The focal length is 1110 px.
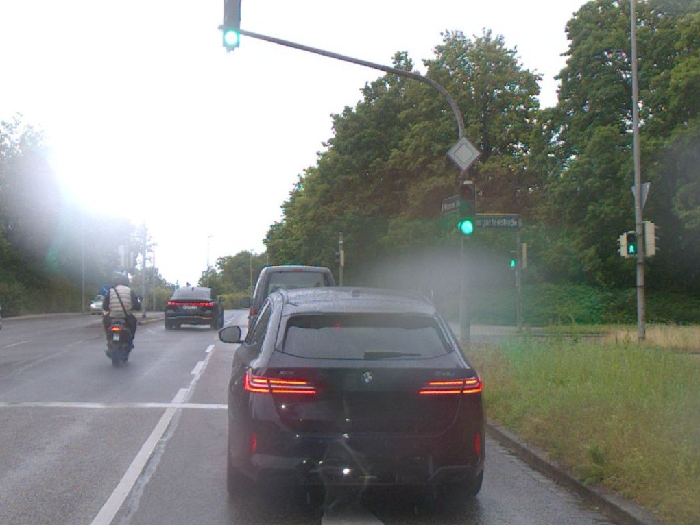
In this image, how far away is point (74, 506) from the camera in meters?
7.69

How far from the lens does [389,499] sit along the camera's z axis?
7.13 metres

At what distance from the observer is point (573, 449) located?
938 cm

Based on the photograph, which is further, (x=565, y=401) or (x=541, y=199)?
(x=541, y=199)

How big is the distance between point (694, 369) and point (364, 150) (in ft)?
170

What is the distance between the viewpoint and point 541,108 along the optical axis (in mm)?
61499

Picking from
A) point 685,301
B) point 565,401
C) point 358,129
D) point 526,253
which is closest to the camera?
point 565,401

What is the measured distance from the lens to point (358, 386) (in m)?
7.22

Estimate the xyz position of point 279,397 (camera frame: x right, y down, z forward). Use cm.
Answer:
(-46, 84, 720)

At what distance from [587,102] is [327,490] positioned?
148ft

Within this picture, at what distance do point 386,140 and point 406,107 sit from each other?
6.58 m

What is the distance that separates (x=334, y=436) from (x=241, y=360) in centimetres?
77

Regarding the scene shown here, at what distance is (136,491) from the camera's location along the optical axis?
331 inches

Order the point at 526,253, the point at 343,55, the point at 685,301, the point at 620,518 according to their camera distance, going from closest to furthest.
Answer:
the point at 620,518 → the point at 343,55 → the point at 526,253 → the point at 685,301

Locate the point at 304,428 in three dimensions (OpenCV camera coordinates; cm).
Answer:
(-30, 102, 716)

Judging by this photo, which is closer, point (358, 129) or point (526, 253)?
point (526, 253)

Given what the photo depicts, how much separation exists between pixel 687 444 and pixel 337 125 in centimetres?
6412

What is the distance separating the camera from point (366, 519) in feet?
23.4

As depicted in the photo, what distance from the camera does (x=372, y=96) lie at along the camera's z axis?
221ft

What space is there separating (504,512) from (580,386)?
4.68m

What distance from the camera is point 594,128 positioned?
4907 centimetres

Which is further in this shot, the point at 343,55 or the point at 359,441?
the point at 343,55

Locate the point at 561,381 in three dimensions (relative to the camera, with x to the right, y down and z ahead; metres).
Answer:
(2.47, 1.32, 13.05)
